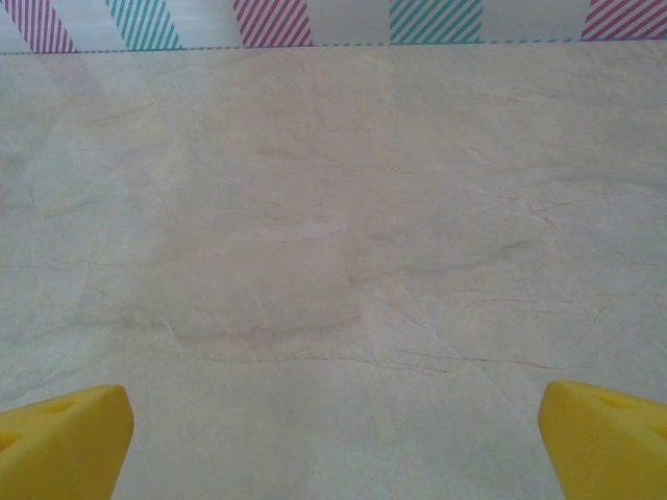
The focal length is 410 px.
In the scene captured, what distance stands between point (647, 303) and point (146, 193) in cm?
29.9

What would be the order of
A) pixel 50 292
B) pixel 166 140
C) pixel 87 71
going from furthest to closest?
pixel 87 71
pixel 166 140
pixel 50 292

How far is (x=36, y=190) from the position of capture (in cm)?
31.4

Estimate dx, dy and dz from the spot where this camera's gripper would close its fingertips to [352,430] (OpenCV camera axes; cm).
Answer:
(0.8, 3.6, 6.8)

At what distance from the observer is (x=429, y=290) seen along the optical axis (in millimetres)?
200

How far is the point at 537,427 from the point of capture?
152 millimetres

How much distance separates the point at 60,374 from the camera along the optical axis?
0.197m

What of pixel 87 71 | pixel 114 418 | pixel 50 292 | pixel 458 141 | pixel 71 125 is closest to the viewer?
pixel 114 418

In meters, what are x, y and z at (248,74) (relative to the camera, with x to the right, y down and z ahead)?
(-0.078, -0.173, 0.398)

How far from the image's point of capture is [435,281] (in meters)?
0.202

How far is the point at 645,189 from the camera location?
0.729ft

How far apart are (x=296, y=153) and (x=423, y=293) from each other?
14.9cm

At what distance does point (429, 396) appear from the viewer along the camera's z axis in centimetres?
16.5

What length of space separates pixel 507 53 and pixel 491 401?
0.313 metres

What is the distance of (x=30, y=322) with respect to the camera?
8.78 inches

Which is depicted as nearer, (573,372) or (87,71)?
(573,372)

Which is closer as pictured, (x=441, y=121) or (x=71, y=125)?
(x=441, y=121)

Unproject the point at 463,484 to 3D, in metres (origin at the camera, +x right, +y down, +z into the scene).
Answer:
(0.047, 0.082, 0.143)

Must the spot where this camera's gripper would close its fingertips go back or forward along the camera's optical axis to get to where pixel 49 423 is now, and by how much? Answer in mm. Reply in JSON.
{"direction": "back", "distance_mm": 20}

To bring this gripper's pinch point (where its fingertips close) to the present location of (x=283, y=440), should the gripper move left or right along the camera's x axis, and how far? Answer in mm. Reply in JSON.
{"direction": "left", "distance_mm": 19}

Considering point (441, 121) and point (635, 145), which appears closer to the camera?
point (635, 145)

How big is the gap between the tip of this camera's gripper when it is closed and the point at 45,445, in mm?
55

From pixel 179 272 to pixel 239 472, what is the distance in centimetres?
11.7

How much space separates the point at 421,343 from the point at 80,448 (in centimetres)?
13.7

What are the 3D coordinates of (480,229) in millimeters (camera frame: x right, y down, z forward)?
(82, -12, 221)

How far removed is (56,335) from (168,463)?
0.337 ft

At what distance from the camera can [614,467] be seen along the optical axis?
0.231ft
